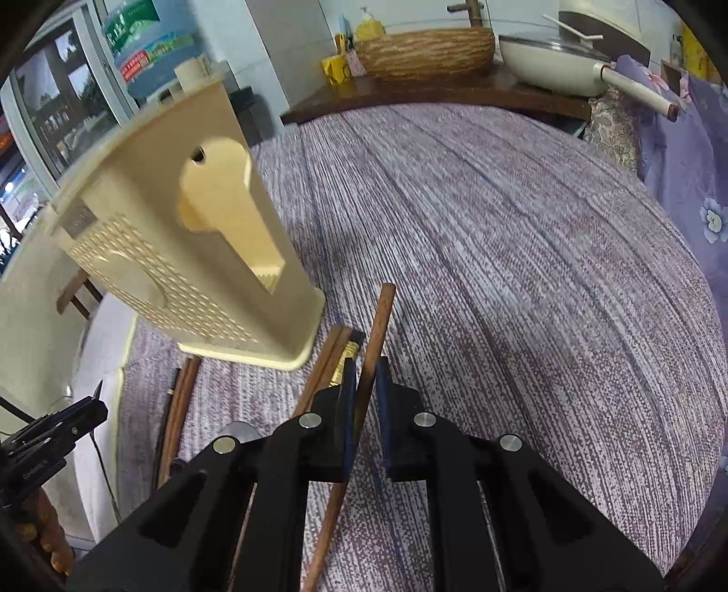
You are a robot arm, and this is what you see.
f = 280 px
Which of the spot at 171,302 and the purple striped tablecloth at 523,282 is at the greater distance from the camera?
The purple striped tablecloth at 523,282
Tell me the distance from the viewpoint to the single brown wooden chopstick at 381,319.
0.139 m
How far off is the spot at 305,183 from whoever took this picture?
0.308 m
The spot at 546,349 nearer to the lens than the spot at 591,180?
Yes
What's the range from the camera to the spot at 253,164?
0.112 m
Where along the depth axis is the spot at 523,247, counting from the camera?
0.178 m
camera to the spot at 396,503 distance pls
0.108 m
